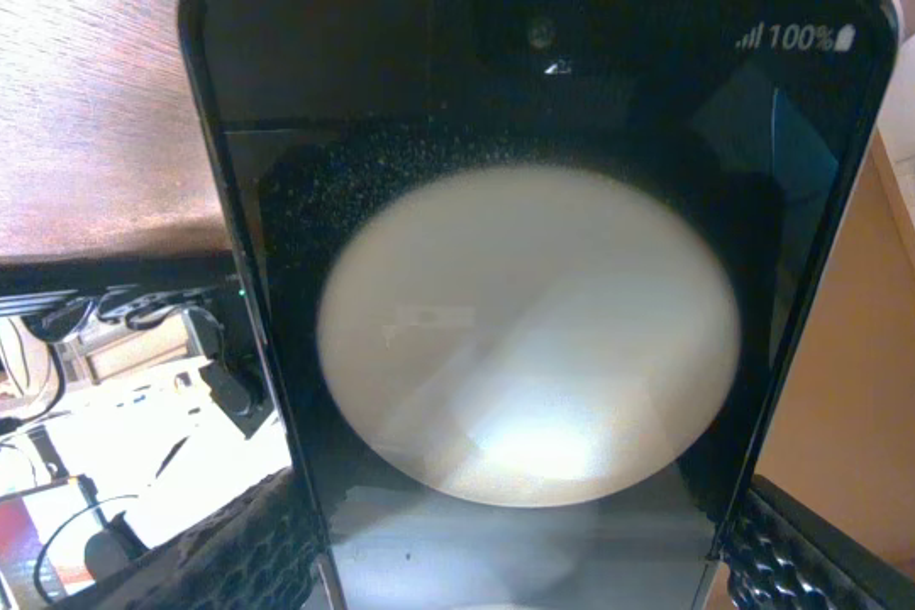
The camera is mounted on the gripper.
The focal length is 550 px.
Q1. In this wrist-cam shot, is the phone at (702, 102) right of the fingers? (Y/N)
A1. Y

